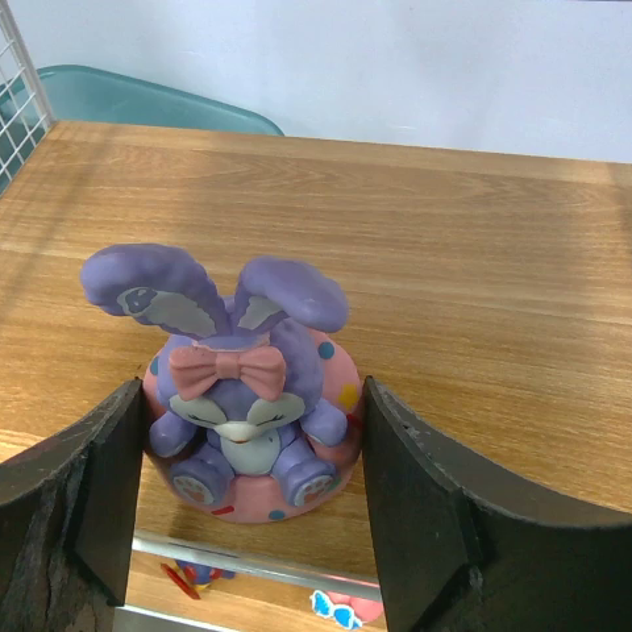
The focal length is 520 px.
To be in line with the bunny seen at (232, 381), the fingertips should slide 5 millimeters left.
